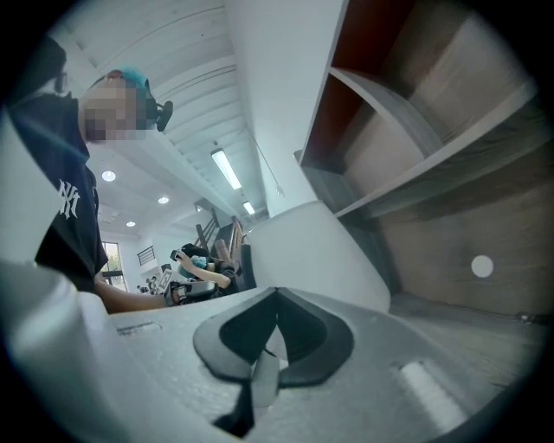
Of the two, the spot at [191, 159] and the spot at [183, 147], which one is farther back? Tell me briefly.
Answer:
The spot at [191, 159], it's more distant.
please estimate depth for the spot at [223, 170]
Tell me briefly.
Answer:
The depth is 6.7 feet.
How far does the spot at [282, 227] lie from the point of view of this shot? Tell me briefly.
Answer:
Depth: 0.5 feet.
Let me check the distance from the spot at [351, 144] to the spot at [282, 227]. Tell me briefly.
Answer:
~1.2 feet
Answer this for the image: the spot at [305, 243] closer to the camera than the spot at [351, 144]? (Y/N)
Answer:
Y
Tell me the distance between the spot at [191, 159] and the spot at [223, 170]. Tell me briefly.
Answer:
I get 2.1 feet.
